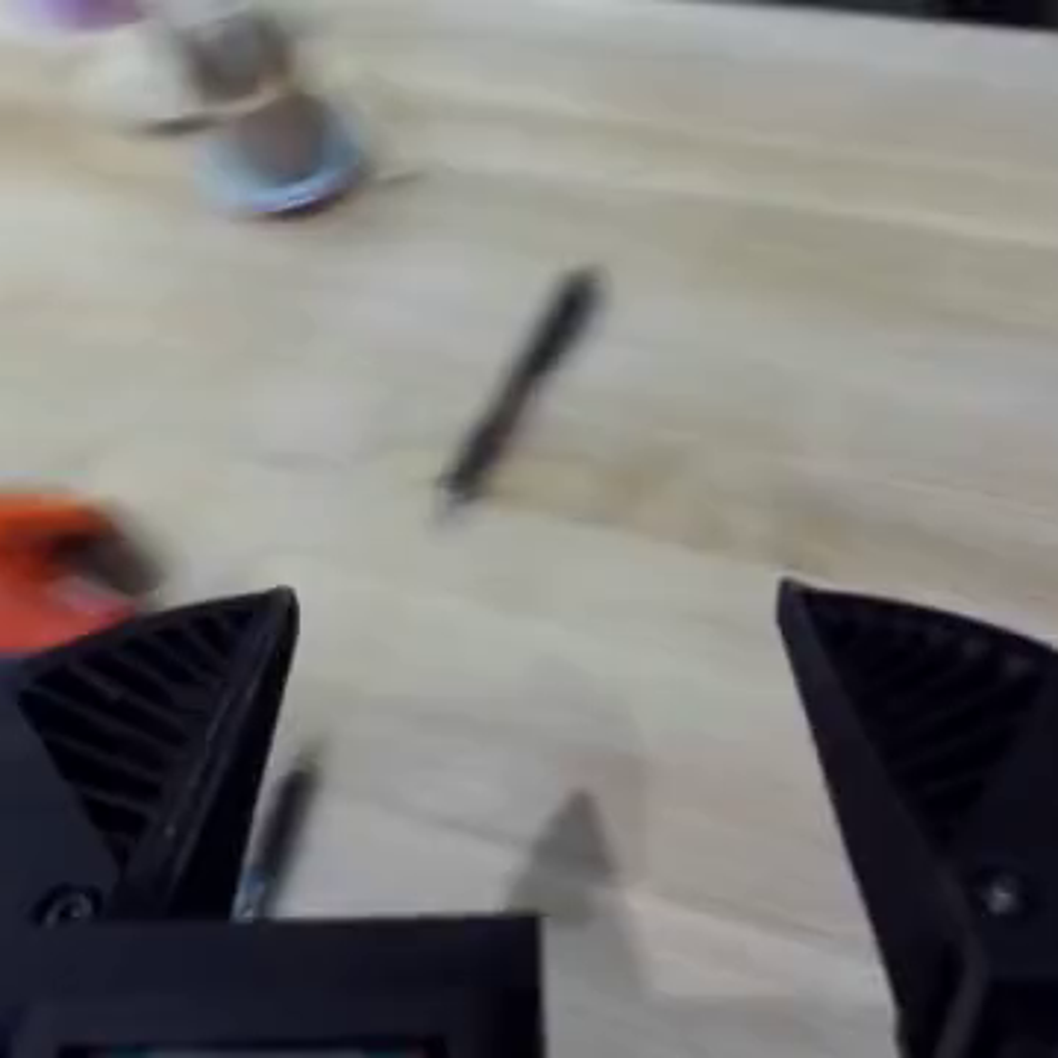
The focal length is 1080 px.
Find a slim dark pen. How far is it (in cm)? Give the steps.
Position in the image: (580, 292)
Opposite edges: (449, 507), (593, 271)
Span in pixels = √((593 - 449)² + (507 - 271)²) = 276 px
Physical span ≈ 13.1 cm
Depth = focal length · physical span / span in pixels = 1080 · 13.1 / 276 = 51.3 cm
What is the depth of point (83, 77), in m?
0.603
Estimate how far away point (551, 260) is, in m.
0.514
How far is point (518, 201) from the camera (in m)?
0.531
